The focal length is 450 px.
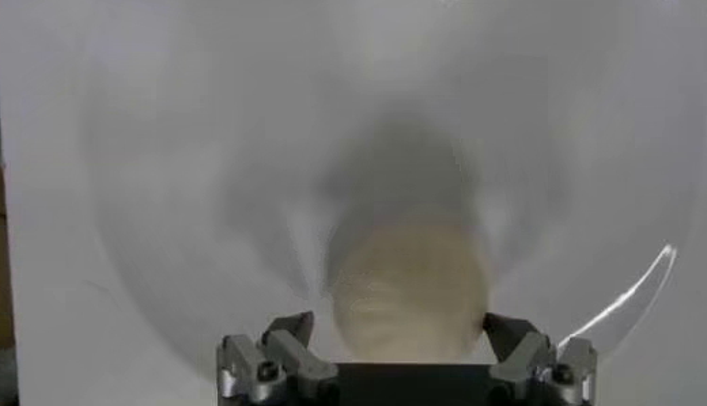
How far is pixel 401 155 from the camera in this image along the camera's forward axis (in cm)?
24.7

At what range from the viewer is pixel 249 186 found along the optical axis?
24.8cm

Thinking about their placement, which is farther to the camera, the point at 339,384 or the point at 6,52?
the point at 6,52

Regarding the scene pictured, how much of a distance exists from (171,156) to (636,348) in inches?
11.17

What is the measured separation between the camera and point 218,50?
241 mm

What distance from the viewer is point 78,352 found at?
255 millimetres

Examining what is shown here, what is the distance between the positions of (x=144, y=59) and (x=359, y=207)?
13.2cm

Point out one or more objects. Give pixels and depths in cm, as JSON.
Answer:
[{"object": "plate", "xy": [182, 169], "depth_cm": 24.5}]

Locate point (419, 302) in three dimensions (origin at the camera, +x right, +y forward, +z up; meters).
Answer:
(0.037, 0.251, -0.056)

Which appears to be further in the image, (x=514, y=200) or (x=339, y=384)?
(x=514, y=200)

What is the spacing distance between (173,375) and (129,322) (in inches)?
1.50

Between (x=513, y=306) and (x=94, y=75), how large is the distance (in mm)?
262

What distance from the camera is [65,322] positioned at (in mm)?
255

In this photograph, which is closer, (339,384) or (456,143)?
(339,384)

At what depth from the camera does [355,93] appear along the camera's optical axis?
0.25m

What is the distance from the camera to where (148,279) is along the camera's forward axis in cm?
25.0

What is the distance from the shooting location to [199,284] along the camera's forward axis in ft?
0.82

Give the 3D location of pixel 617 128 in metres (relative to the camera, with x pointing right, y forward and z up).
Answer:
(0.148, 0.244, 0.042)
